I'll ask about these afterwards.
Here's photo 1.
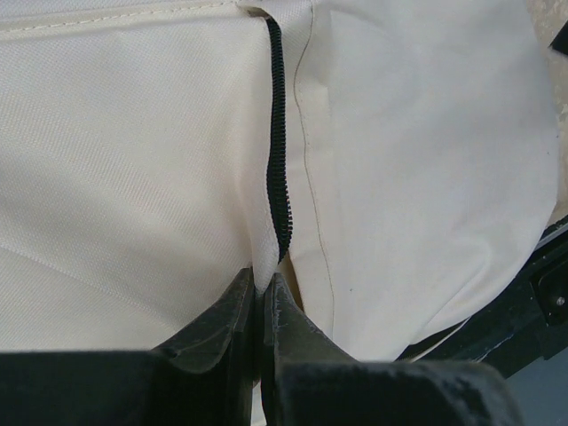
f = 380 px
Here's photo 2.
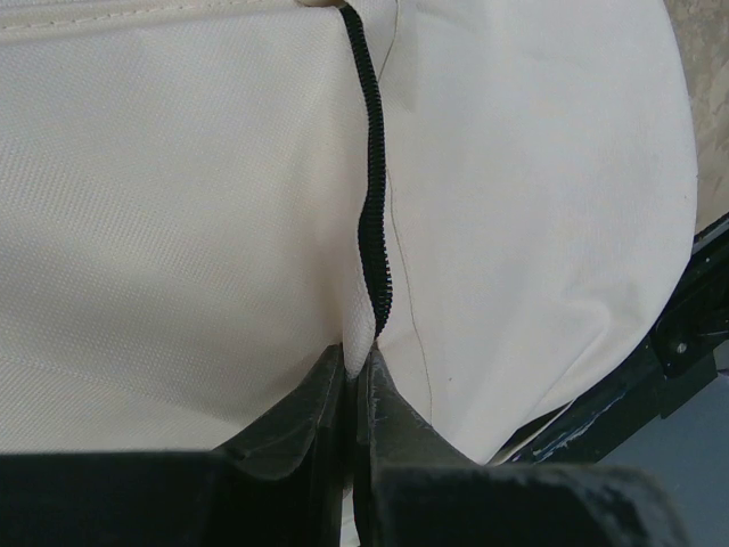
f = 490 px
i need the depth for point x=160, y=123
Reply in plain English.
Around 17.5 centimeters.

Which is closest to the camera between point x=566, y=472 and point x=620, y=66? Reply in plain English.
Point x=566, y=472 is the nearer one.

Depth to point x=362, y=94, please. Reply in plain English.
About 18.9 centimeters.

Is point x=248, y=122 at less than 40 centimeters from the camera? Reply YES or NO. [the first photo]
YES

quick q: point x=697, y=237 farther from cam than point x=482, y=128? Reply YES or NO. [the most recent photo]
YES

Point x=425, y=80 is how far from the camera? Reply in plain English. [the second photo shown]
Approximately 20.6 centimeters.

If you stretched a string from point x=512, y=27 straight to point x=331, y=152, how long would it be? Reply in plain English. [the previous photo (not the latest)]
Around 14.2 centimeters.

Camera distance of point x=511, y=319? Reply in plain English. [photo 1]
It's about 38.7 centimeters away.

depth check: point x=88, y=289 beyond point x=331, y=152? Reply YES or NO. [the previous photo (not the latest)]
NO

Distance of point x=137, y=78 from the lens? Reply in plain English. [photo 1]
I'd estimate 17.1 centimeters.

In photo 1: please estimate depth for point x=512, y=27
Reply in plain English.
23.8 centimeters, roughly.

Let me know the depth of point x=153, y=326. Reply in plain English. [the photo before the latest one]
I'd say 20.0 centimeters.

